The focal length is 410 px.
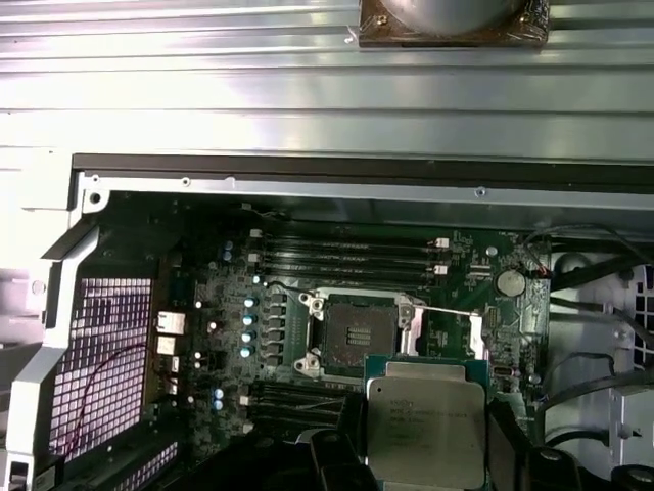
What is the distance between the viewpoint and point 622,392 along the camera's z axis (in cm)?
21.5

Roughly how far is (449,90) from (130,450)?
35.6 cm

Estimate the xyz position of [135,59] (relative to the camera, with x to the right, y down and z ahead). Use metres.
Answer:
(-0.180, -0.183, 0.380)

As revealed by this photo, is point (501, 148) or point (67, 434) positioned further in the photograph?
point (501, 148)

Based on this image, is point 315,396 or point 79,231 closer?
point 79,231

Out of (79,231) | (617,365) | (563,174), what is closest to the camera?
(563,174)

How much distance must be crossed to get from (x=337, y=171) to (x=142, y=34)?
0.319m

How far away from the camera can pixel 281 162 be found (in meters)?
0.186

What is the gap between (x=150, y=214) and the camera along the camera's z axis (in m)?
0.253

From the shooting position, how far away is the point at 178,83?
1.204 ft

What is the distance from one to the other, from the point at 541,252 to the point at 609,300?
62 millimetres

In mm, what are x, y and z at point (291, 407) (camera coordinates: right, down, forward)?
(-26, 119, 312)

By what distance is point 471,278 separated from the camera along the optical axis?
0.297 meters

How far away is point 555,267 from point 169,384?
30.8cm

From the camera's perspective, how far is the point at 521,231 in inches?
11.43

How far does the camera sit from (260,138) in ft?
1.132

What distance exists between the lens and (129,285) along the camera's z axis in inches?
10.92

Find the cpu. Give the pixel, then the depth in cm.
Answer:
(426, 430), 14.7 cm
